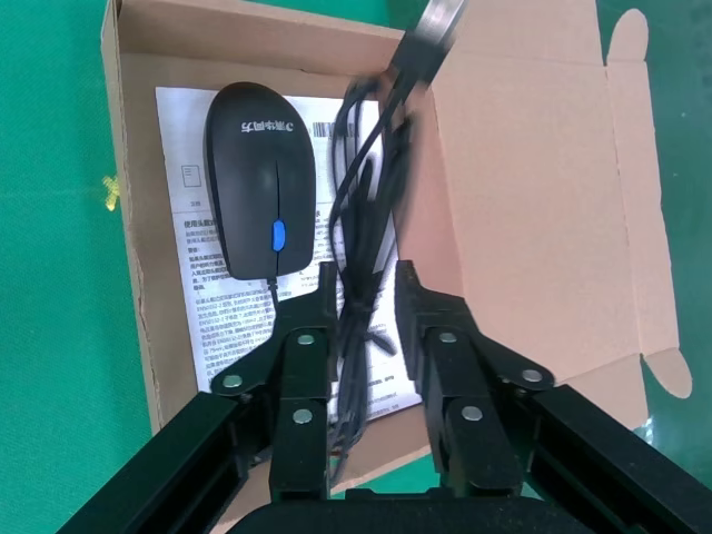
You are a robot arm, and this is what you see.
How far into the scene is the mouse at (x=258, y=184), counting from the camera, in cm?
24.1 cm
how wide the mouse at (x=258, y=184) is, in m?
0.055 m
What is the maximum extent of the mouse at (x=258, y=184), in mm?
102 mm
